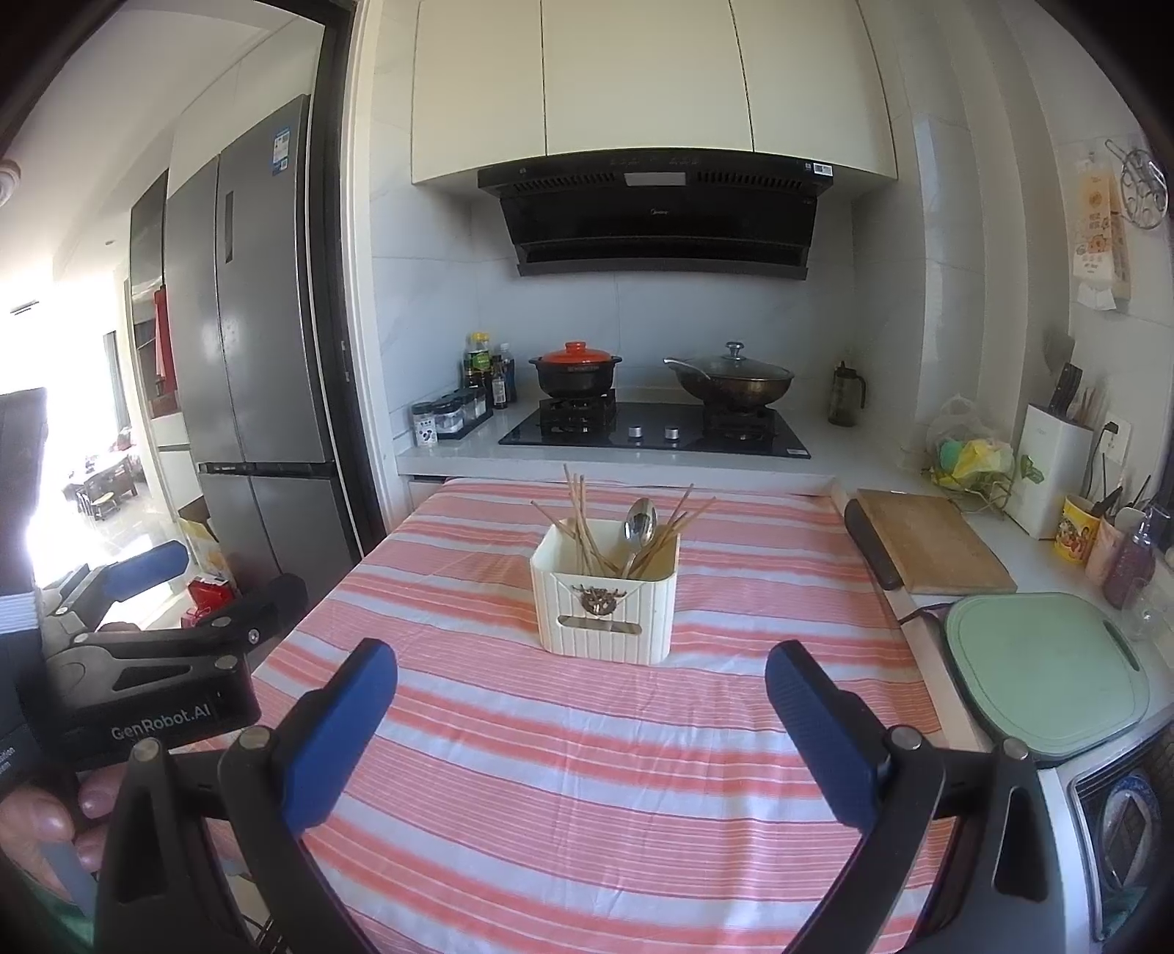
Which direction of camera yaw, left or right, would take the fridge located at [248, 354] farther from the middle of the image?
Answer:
Right
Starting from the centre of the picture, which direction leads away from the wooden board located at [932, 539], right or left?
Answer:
Left
